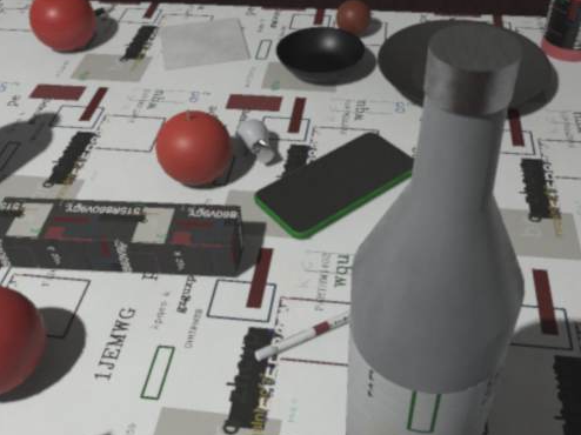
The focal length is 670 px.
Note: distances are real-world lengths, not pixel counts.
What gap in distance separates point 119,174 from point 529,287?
38.3cm

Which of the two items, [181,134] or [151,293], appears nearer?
[151,293]

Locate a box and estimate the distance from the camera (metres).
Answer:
(117,236), 0.532 metres

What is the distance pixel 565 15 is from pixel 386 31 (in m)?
0.206

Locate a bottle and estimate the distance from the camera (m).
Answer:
(580,2), 0.708 m

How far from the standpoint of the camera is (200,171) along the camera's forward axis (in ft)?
1.953

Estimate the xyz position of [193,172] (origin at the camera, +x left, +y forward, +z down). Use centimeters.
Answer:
(8.6, 59.5, -4.0)

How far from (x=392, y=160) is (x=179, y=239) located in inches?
8.75

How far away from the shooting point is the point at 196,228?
0.535 m

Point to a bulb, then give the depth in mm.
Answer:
(255, 139), 638 mm

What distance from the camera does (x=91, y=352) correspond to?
50.3 centimetres

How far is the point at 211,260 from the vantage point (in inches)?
21.07

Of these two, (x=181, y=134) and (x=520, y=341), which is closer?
(x=520, y=341)

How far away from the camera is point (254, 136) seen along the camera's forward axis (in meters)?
0.639

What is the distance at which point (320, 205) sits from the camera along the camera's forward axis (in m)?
0.593

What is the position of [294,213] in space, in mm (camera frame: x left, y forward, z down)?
(-4, 587, -4)

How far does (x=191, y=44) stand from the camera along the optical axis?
2.656 feet

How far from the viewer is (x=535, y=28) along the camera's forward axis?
2.667ft

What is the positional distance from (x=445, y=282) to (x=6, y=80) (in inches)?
26.14
